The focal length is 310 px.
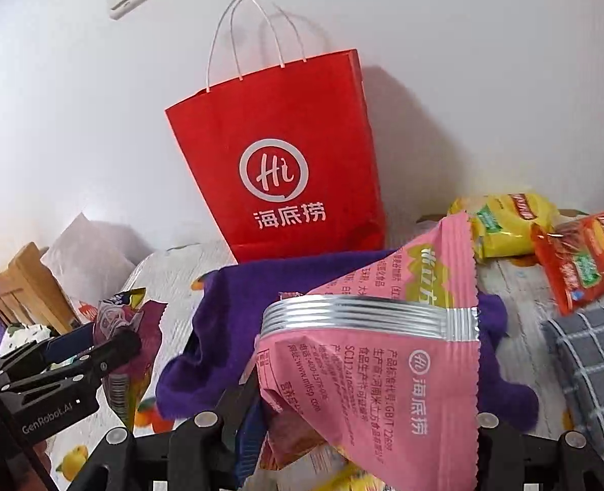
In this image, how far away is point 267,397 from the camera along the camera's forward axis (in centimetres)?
8.9

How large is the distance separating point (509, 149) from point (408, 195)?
0.19 meters

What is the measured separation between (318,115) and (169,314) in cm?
36.4

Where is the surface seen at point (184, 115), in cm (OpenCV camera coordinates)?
(-14.6, -15.9, 33.8)

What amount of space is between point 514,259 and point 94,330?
47.4 centimetres

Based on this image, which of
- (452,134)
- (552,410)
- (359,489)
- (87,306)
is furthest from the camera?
(87,306)

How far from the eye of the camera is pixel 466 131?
15.70 inches

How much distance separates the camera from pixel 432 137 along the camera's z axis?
0.42 m

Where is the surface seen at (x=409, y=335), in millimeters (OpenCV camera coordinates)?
(27, 23, 73)

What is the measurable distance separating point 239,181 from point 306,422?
336mm

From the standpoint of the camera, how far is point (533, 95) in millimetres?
332

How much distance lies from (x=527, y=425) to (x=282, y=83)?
16.14 inches

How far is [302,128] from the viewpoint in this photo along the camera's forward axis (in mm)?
327

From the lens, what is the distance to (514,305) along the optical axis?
29.9cm

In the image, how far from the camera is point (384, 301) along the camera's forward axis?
3.13 inches

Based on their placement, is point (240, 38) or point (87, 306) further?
point (87, 306)

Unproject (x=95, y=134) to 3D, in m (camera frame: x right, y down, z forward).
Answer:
(-0.418, -0.230, 0.498)

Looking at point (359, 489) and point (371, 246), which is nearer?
point (359, 489)

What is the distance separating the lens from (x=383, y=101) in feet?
1.32

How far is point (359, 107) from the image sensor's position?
30.5cm

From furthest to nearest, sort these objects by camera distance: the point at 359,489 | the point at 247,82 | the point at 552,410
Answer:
the point at 247,82
the point at 552,410
the point at 359,489

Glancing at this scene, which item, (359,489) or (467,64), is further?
(467,64)

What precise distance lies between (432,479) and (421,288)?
5.1 centimetres
